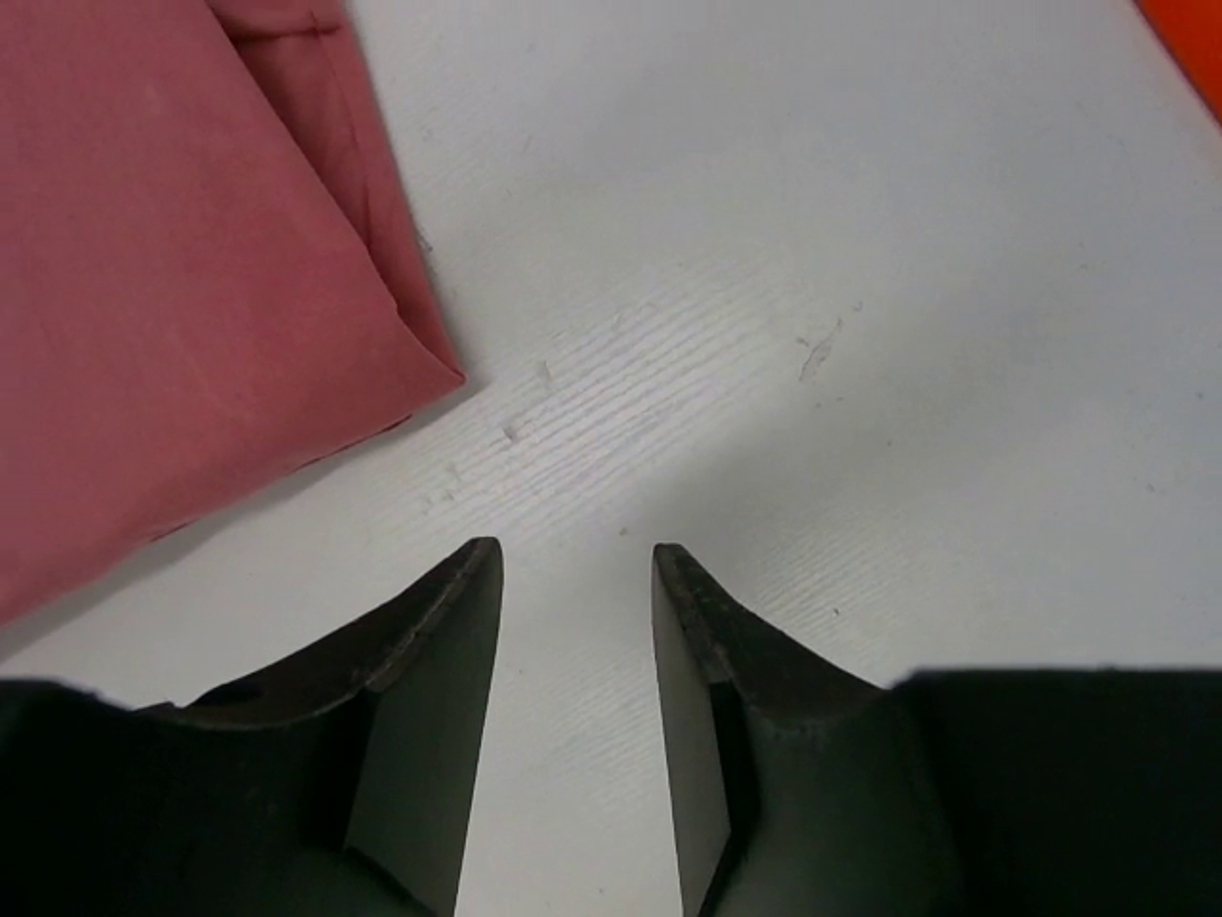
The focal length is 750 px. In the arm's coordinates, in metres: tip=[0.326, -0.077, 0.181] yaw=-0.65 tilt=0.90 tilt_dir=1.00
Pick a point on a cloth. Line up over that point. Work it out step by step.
Cloth: pixel (218, 306)
Where the gripper would land: (628, 517)
Offset right in the picture ≈ -0.142 m
Offset up in the picture ≈ 0.075 m
Picture right, in the arm's axes = (cos(yaw), sin(yaw)) = (cos(-0.65), sin(-0.65)) = (0.796, -0.605)
Picture up, in the arm's axes = (-sin(yaw), cos(yaw)) = (0.605, 0.796)
Move = offset right · picture right + offset up · picture up = -0.142 · (0.796, -0.605) + 0.075 · (0.605, 0.796) = (-0.068, 0.146) m
Target = tip + move = (0.326, -0.077) + (-0.068, 0.146) = (0.258, 0.069) m
Distance to move = √((-0.068)² + 0.146²) = 0.161 m
Lined up already (within 0.02 m)? 0.161 ≥ 0.02, so no
